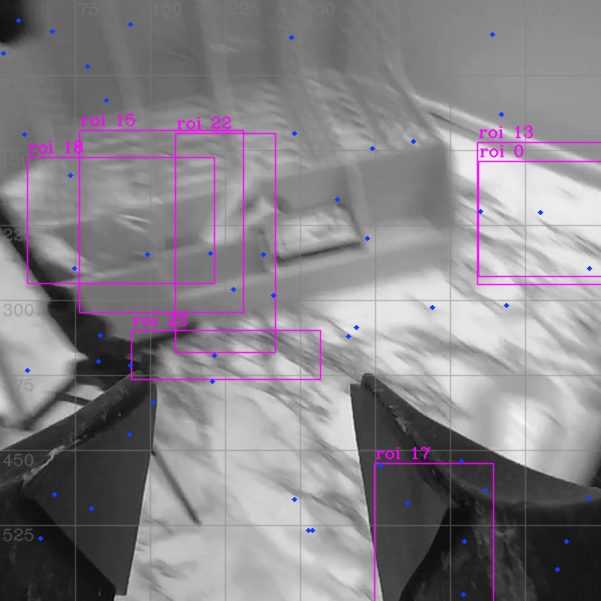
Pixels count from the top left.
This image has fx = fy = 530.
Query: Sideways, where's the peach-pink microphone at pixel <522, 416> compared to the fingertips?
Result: Roughly 17 cm to the right.
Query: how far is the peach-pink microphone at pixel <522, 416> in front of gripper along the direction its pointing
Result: About 9 cm, forward only.
